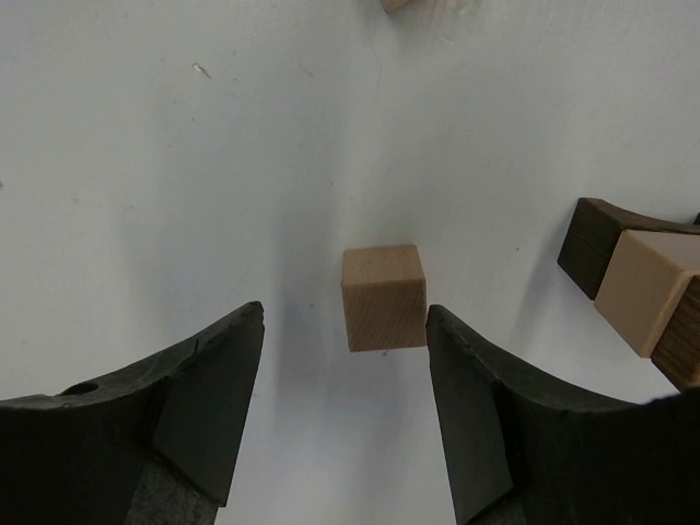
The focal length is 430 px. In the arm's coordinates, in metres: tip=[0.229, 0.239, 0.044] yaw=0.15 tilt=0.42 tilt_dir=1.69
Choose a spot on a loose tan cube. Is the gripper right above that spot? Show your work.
Loose tan cube: pixel (383, 296)
Going straight down, the gripper lands at: (343, 308)
Gap right in the picture: about 0.014 m
Gap up in the picture: about 0.005 m
Picture right, in the arm's axes = (cos(yaw), sin(yaw)) = (cos(0.15), sin(0.15)) = (0.989, 0.149)
Picture up, in the arm's axes = (-sin(yaw), cos(yaw)) = (-0.149, 0.989)
Move = gap right * picture right + gap up * picture up = 0.014 * (0.989, 0.149) + 0.005 * (-0.149, 0.989) = (0.013, 0.007) m
Goal = tip + move = (0.229, 0.239) + (0.013, 0.007) = (0.242, 0.246) m
Distance to move = sqrt(0.013^2 + 0.007^2) = 0.015 m
Lined up (within 0.02 m)? 0.015 < 0.02, so yes
